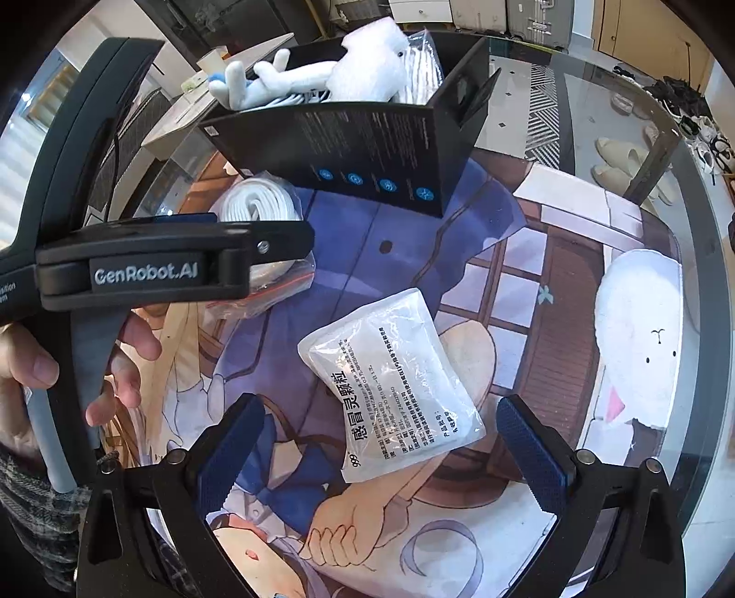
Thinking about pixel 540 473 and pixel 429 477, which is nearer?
pixel 540 473

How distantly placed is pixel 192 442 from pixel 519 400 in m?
0.205

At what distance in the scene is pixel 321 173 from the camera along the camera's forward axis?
15.6 cm

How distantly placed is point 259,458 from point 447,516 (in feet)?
0.358

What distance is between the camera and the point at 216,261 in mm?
74

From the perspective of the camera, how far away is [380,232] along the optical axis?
159mm

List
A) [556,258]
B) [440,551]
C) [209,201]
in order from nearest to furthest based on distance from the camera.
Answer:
[440,551] → [556,258] → [209,201]

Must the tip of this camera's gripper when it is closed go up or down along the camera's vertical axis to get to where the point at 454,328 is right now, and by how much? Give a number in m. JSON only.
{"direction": "up", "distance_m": 0.032}

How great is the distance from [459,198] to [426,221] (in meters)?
0.026

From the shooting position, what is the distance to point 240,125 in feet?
0.421

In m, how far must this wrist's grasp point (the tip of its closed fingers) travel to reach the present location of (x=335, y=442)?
0.037

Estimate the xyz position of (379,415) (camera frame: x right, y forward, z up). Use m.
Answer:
(-0.001, 0.122, -0.044)

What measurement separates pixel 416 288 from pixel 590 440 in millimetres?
123

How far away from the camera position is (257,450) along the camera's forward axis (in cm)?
14.2

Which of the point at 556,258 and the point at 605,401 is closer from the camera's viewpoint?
the point at 605,401

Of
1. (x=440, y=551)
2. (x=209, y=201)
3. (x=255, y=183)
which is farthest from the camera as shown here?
(x=209, y=201)

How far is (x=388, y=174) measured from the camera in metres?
0.132

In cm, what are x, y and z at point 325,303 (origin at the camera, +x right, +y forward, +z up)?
(-3.1, 15.5, 0.8)

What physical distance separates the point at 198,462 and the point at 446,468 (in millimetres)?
106

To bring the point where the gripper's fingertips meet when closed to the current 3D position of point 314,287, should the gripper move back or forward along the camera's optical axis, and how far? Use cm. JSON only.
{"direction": "forward", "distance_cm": 3.0}

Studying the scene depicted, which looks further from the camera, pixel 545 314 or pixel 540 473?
pixel 545 314

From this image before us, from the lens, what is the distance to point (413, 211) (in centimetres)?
15.7

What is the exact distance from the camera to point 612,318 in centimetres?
11.5

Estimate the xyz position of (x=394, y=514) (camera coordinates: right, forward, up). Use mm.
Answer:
(7, 118, -99)

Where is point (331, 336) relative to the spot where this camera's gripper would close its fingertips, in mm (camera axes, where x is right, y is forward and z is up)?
(-26, 11, 28)

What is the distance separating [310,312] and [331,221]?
6.0cm

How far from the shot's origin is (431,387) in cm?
12.4
